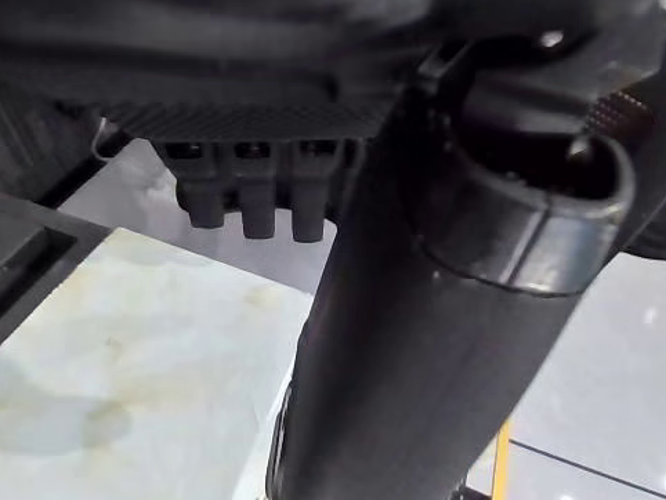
**Question:** Is the spot at pixel x=278, y=329 less than 14 in away from where the picture was taken? Write 1 for yes and 0 for no.
**Answer:** 1

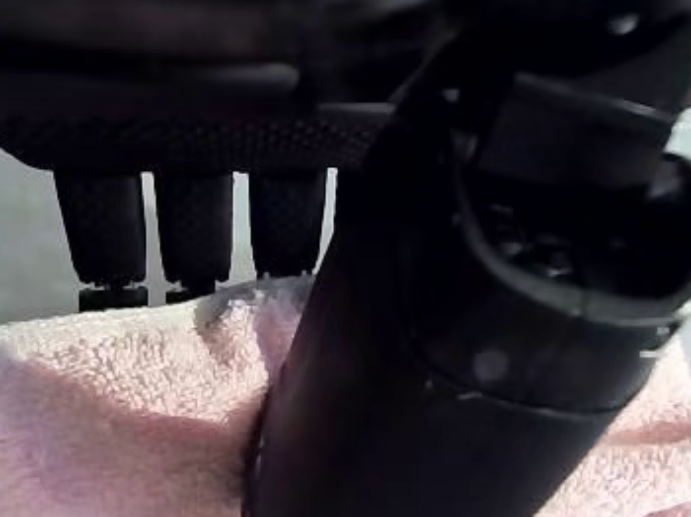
**Question:** Is the spot at pixel x=212, y=334 less than 2.7 in away from where the picture was taken? Write 1 for yes and 0 for no.
**Answer:** 0

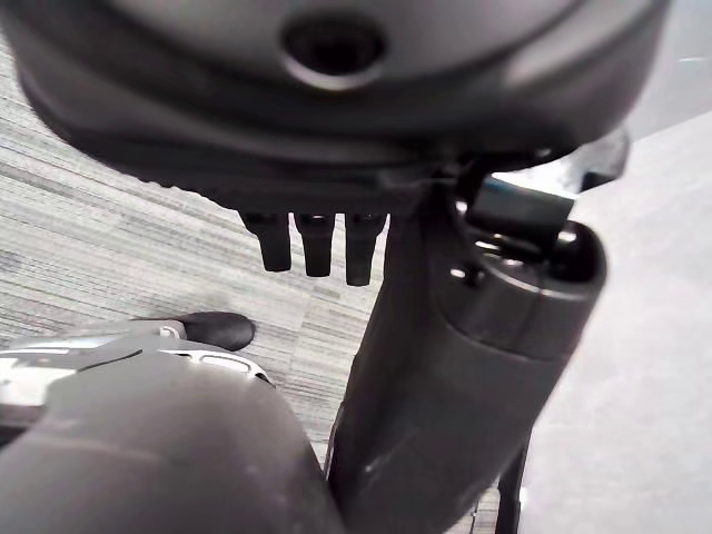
**Question:** Is the spot at pixel x=198, y=241 less than 15 in away from where the picture was taken? Write 1 for yes and 0 for no.
**Answer:** 0

